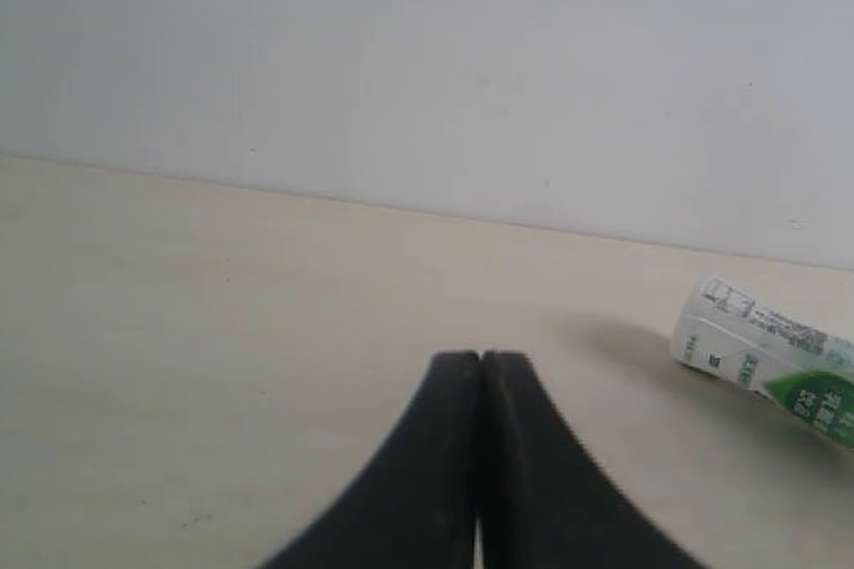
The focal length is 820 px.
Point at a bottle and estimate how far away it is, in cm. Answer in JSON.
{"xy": [849, 392], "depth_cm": 50.9}
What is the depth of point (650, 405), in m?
0.525
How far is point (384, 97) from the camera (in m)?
0.667
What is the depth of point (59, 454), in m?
0.385
